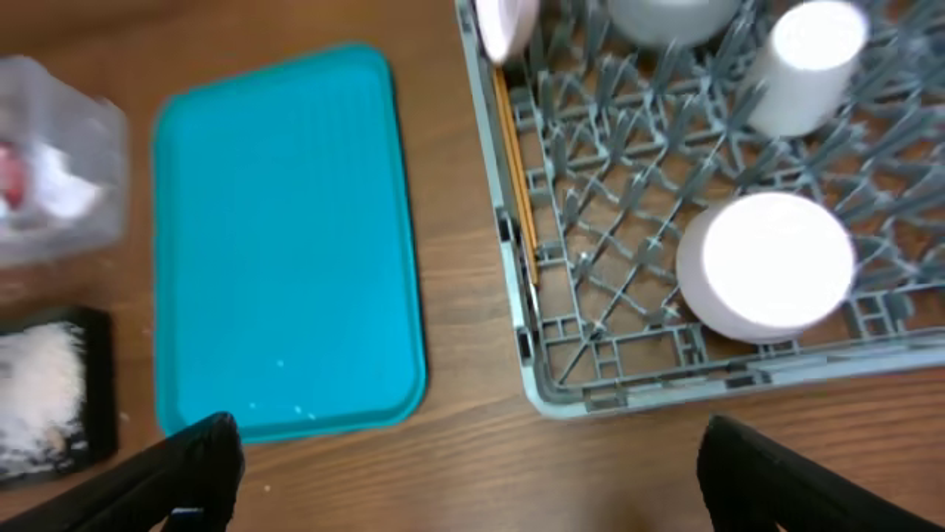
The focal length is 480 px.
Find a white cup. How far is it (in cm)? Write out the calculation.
Location: (765, 259)
Endpoints: (748, 197), (784, 339)
Apparent span = √((784 - 748)² + (339 - 197)²) = 146 px
Real span ≈ 10.5 cm
Distance = focal length × real span / apparent span = 480 × 10.5 / 146 = 34.5 cm
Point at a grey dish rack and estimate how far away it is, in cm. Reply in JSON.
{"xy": [641, 149], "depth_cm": 44.6}
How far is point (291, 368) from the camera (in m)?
0.496
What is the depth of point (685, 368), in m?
0.401
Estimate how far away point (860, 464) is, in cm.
37.8
